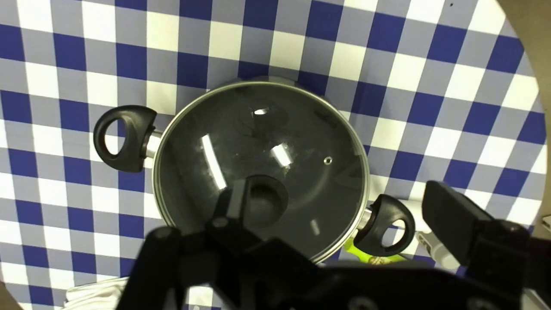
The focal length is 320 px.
The spot at pixel <146, 224> is at a depth of 0.520 m.
Measured point to point, the spot at pixel <146, 224> and the knob seen at <267, 199> are 0.294 m apart.
Between the knob seen at <267, 199> and the spot at pixel <251, 127>, the one closer to the camera is the knob seen at <267, 199>.
For the spot at pixel <194, 83> versus the spot at pixel <169, 130>, closer to the camera is the spot at pixel <169, 130>.
The camera is separated from the spot at pixel <261, 102> by 0.410 m.
The distance from the spot at pixel <251, 127> to the spot at pixel <460, 20> is 0.295 m.
The distance from the camera to the spot at pixel <462, 174> is 0.468 m.
